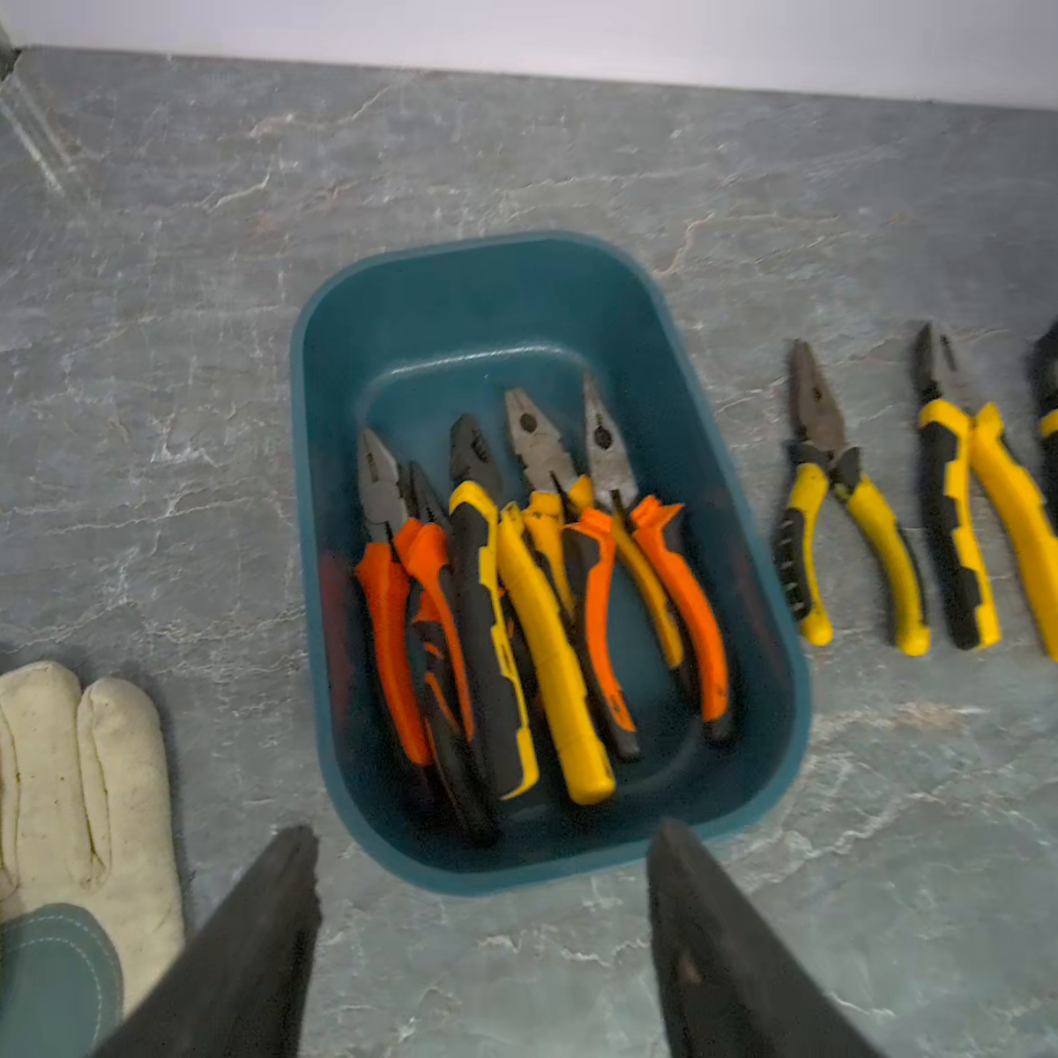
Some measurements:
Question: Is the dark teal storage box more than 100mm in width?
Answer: Yes.

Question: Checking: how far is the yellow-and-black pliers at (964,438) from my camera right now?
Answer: 293mm.

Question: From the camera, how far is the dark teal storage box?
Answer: 307mm.

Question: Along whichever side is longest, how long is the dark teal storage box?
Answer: 244mm.

